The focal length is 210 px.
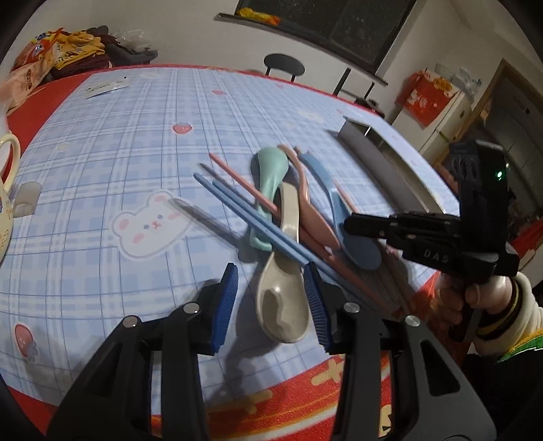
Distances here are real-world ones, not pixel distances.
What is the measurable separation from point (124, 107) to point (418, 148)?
83.46 inches

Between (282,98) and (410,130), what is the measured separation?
1844mm

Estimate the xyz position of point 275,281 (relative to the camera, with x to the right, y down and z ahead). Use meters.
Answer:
(0.002, 0.043, 0.136)

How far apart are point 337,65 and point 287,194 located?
1.612 metres

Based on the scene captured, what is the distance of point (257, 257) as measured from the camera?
154 millimetres

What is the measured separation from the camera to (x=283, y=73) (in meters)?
1.122

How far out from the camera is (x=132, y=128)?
0.637 ft

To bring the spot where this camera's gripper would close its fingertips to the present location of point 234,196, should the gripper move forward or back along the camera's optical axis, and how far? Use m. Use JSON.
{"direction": "forward", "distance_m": 0.022}

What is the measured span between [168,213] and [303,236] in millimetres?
111

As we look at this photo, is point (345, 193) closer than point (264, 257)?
No

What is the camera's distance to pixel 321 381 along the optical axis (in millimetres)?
107

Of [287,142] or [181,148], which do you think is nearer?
[181,148]

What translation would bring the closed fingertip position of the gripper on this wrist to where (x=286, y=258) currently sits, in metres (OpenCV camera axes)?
(0.011, -0.006, 0.017)

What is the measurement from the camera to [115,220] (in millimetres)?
126

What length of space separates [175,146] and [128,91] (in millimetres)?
206

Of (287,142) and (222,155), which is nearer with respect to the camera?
(222,155)

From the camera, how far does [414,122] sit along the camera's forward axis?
150.3 cm

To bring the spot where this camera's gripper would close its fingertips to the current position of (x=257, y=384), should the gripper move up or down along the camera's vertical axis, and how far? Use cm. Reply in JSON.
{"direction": "down", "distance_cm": 6.6}

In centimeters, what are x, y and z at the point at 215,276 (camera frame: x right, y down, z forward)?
(-3.7, 4.0, 13.3)

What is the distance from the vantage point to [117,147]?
169 mm

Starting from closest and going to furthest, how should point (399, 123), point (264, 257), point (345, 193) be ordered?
1. point (264, 257)
2. point (345, 193)
3. point (399, 123)

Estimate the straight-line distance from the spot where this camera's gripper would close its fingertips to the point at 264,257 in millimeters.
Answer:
26

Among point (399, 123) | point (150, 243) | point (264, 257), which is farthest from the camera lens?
point (399, 123)

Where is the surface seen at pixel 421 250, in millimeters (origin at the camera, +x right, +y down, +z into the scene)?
(106, 23, 119)

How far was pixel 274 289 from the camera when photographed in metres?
0.131

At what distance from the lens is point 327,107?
49.5 centimetres

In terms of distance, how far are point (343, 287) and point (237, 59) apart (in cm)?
134.0
